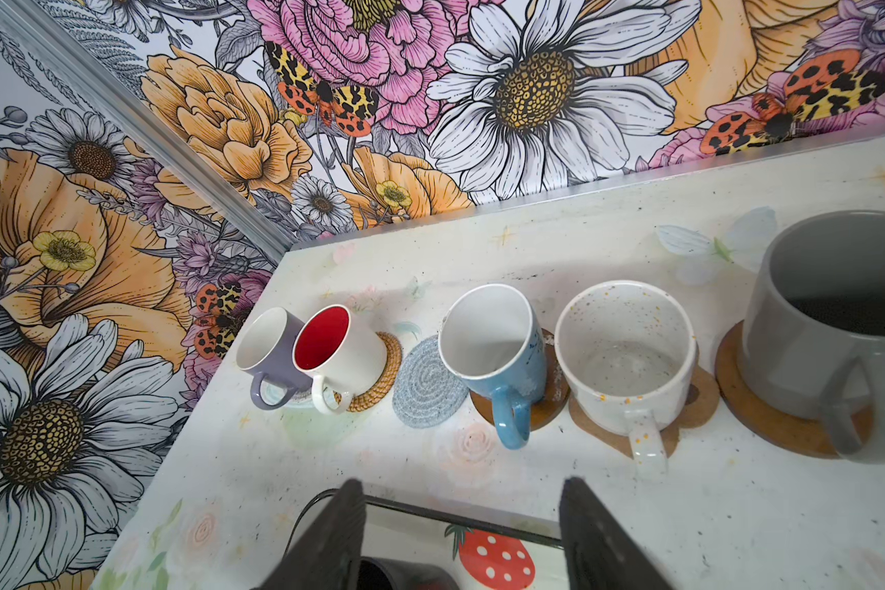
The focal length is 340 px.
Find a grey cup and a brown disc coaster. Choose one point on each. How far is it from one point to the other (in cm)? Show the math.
Grey cup: at (268, 328), depth ≈ 49.0 cm
Brown disc coaster: at (551, 402), depth ≈ 33.2 cm
Difference across the image ≈ 36.5 cm
Depth difference = 49.0 − 33.2 = 15.8 cm
Distance = √(difference across the image² + depth difference²) = √(36.5² + 15.8²) = 39.8 cm
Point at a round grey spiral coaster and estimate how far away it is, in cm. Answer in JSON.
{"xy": [428, 390], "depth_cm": 40.6}
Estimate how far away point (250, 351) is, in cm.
47.4
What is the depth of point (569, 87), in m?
0.413
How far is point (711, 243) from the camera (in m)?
0.361
